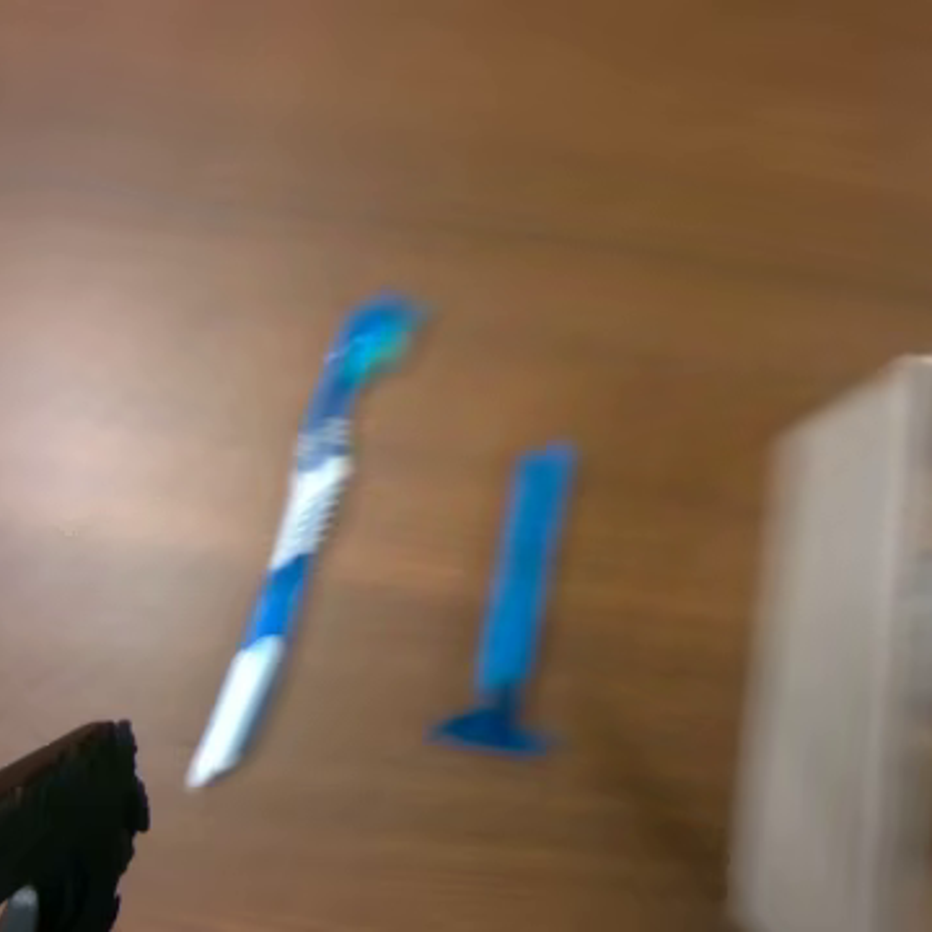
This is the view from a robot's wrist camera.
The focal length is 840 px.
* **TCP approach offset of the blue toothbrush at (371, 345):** 25.5 cm
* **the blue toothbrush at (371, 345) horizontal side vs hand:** left
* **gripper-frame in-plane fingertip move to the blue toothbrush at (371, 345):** left 7.1 cm and down 3.2 cm
